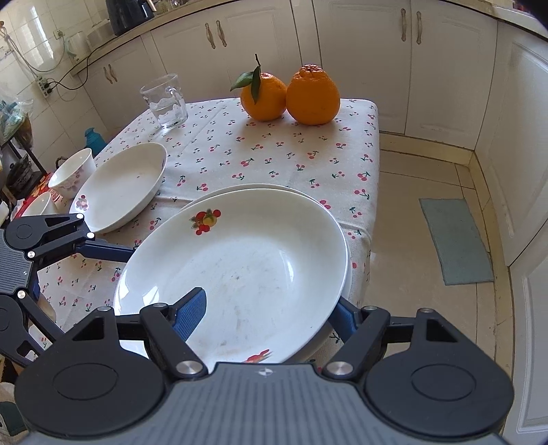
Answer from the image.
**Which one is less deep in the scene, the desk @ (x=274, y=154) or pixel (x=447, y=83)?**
desk @ (x=274, y=154)

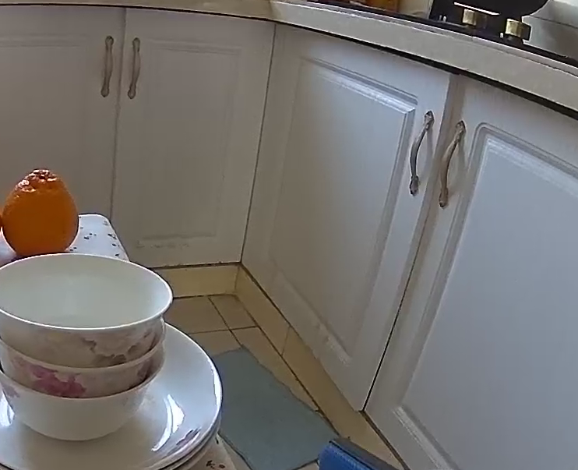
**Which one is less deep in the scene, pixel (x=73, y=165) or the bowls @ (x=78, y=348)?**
bowls @ (x=78, y=348)

